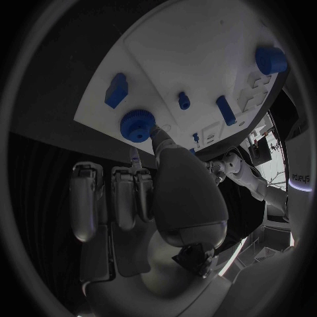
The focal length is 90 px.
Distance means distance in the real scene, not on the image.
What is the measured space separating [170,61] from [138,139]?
0.11 meters

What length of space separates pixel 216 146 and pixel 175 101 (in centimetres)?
39.9

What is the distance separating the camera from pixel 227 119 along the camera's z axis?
0.10m

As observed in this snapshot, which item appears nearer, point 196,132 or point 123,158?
point 196,132

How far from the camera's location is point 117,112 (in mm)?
115

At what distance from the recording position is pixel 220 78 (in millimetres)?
78

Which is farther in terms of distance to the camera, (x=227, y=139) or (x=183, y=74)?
(x=227, y=139)

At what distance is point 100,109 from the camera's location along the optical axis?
10.1cm

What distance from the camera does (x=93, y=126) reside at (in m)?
0.12

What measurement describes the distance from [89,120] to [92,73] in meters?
0.06

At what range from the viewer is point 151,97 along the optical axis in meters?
0.11

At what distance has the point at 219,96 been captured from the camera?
10.3 cm

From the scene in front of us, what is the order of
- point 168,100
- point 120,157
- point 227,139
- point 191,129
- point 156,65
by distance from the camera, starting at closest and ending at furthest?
point 156,65
point 168,100
point 191,129
point 120,157
point 227,139

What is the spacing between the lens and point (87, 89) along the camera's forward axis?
73 millimetres

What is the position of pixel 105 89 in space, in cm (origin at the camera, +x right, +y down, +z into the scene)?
(-5.9, -6.4, 8.0)

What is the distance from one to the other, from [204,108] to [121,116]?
0.13 meters

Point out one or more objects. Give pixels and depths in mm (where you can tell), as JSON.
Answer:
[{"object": "board", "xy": [197, 53]}, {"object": "disc", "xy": [137, 124], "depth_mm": 127}]

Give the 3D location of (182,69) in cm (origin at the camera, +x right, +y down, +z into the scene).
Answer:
(2.6, -7.2, 7.0)
